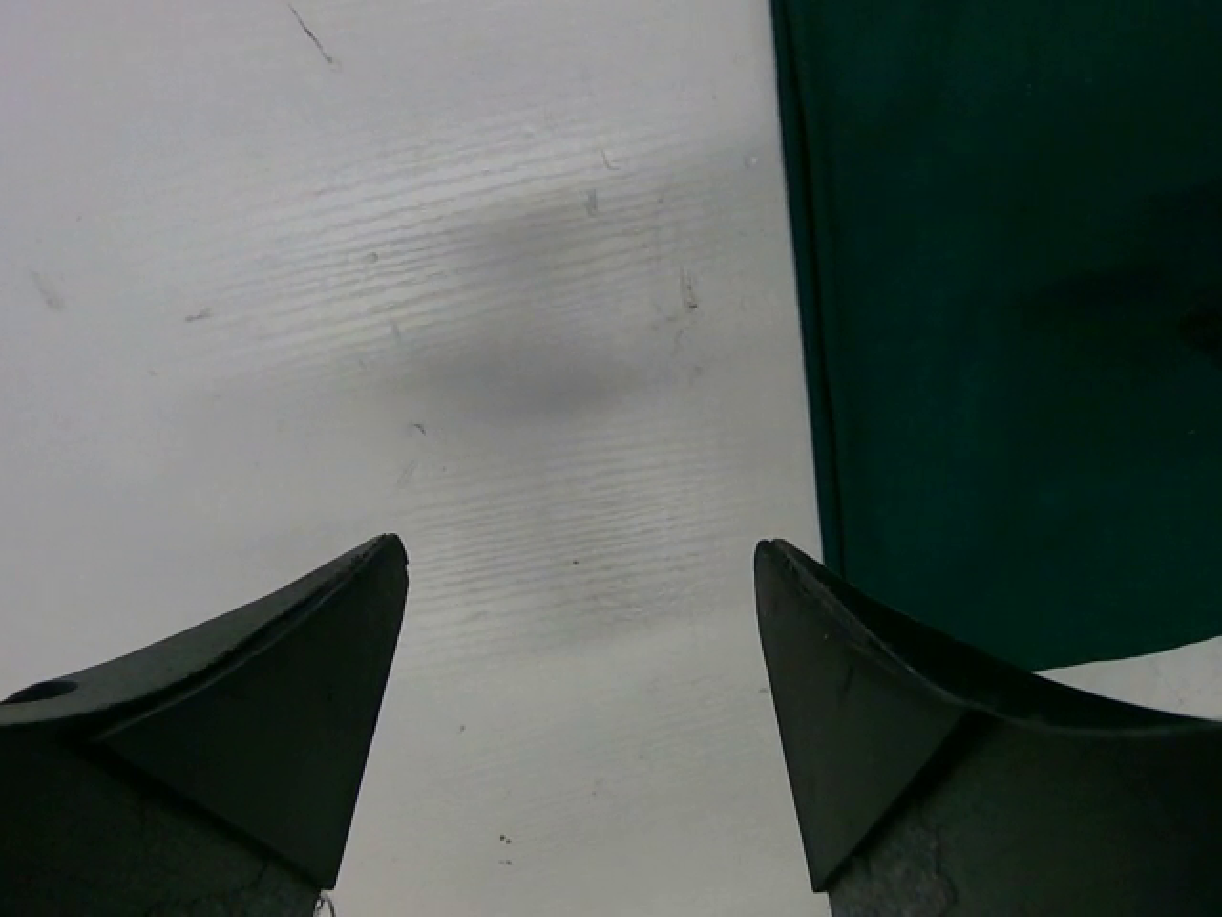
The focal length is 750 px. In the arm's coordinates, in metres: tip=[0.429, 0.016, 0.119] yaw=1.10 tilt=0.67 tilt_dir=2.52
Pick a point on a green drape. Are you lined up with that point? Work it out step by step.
Green drape: pixel (1003, 167)
Spot straight below the gripper: (553, 447)
Gap right in the image ≈ 0.146 m
Gap up in the image ≈ 0.091 m
Image right, in the arm's axes = (cos(yaw), sin(yaw)) = (cos(1.10), sin(1.10)) = (0.454, 0.891)
Image up, in the arm's axes = (-sin(yaw), cos(yaw)) = (-0.891, 0.454)
Move = gap right * image right + gap up * image up = 0.146 * (0.454, 0.891) + 0.091 * (-0.891, 0.454) = (-0.015, 0.171) m
New position = tip + move = (0.429, 0.016) + (-0.015, 0.171) = (0.414, 0.187) m
Distance to move = sqrt((-0.015)^2 + 0.171^2) = 0.172 m
Lined up (within 0.02 m)? 0.172 >= 0.02, so no
